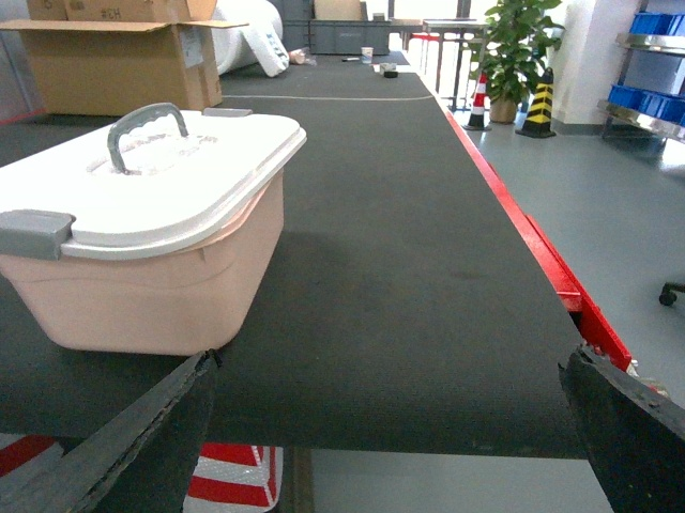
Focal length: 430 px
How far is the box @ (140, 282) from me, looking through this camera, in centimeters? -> 34.4 cm
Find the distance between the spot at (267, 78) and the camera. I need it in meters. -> 2.048 m
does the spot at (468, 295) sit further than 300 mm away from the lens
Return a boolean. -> True
